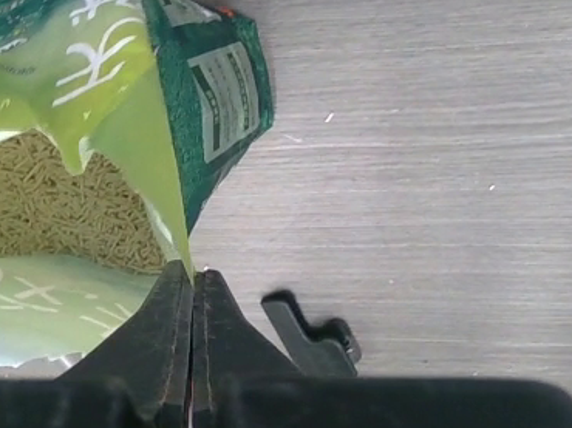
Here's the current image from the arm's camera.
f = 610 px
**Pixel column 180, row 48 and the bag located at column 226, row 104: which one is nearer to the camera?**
Pixel column 180, row 48

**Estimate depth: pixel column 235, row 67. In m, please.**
About 0.266 m

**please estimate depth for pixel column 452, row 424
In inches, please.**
About 1.4 in

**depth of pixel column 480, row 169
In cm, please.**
About 36.2 cm

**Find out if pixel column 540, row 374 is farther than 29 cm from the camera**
Yes

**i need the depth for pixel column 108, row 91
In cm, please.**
About 15.0 cm

